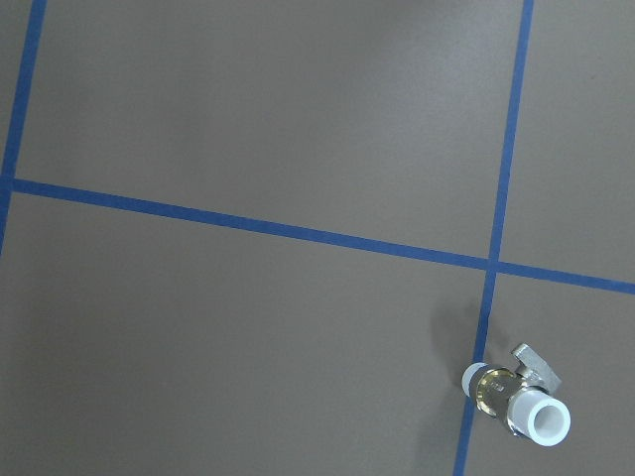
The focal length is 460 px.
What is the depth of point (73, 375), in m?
0.358
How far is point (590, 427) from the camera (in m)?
0.427
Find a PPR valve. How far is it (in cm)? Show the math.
Location: (517, 397)
Endpoints: (490, 365), (565, 436)
Apparent span = sqrt((565 - 490)^2 + (436 - 365)^2) = 103 px
Real span: about 7.5 cm
Distance = focal length * real span / apparent span = 460 * 7.5 / 103 = 33.5 cm
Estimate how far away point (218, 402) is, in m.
0.375
